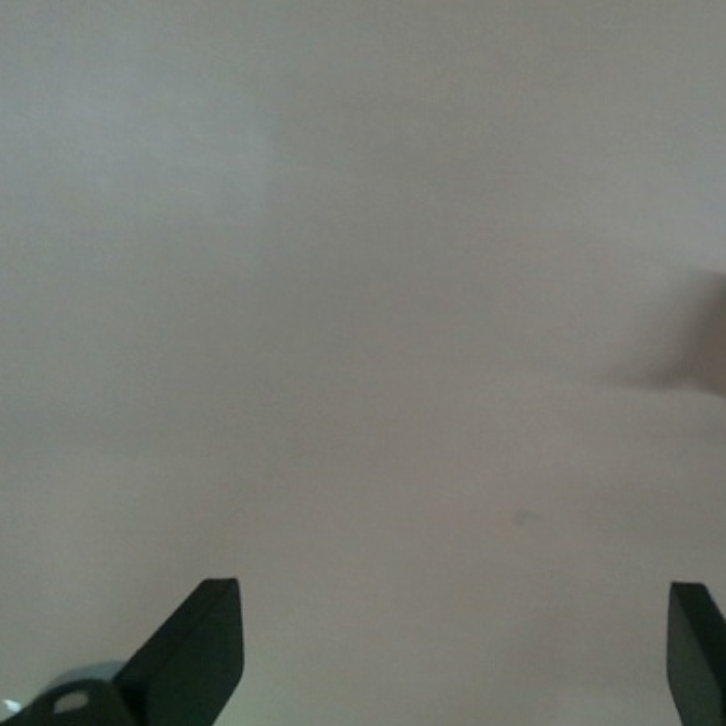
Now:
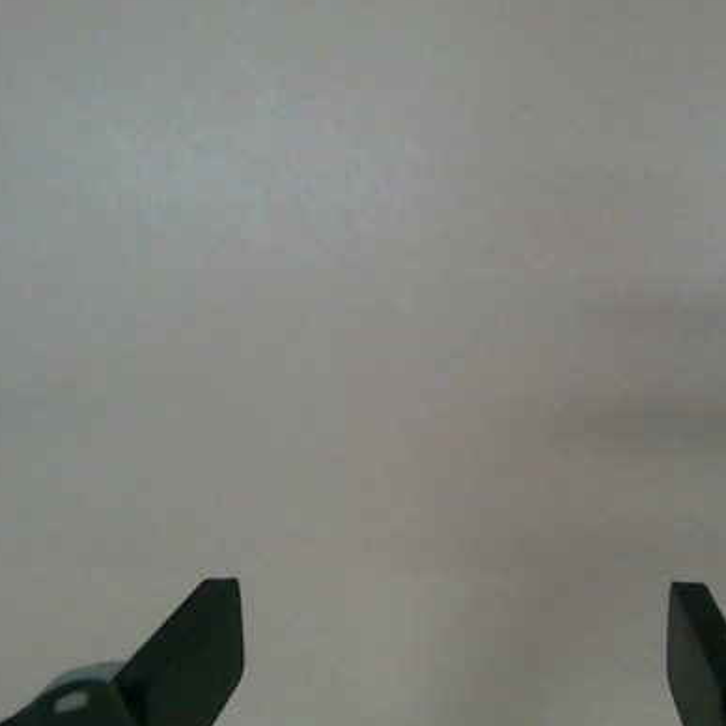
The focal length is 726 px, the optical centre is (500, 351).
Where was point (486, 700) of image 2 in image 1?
[160, 589]
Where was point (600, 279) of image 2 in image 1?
[293, 182]
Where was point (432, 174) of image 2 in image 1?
[136, 63]
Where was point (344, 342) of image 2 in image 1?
[37, 215]
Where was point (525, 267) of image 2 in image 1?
[222, 163]
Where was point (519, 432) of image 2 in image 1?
[207, 321]
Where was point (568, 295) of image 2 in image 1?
[261, 195]
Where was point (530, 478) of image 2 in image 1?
[216, 368]
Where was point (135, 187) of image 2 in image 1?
out of view
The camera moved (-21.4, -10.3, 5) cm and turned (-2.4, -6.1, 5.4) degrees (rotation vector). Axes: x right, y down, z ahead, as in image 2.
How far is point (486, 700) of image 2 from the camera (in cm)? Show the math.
In image 1: (160, 589)
Lens distortion: small
With the camera's turn undone = (160, 589) rotated by (2.4, 6.1, -5.4) degrees = (275, 573)
Parallax in x = 275 - 486 = -211 px
Pixels from centre = 275 - 500 = -225 px
Depth = (focal length * move right - pixels from centre * move ahead) / parallax = (726 * (-21.4) - (-225) * 5) / (-211) = (-15536.4 - (-1125)) / (-211) = -14411.4 / (-211) = 68.3 cm
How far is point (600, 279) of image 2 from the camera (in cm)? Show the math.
In image 1: (293, 182)
Lens distortion: small
With the camera's turn undone = (293, 182) rotated by (2.4, 6.1, -5.4) degrees = (357, 171)
Parallax in x = 357 - 600 = -243 px
Pixels from centre = 357 - 500 = -143 px
Depth = (focal length * move right - pixels from centre * move ahead) / parallax = (726 * (-21.4) - (-143) * 5) / (-243) = (-15536.4 - (-715)) / (-243) = -14821.4 / (-243) = 61.0 cm
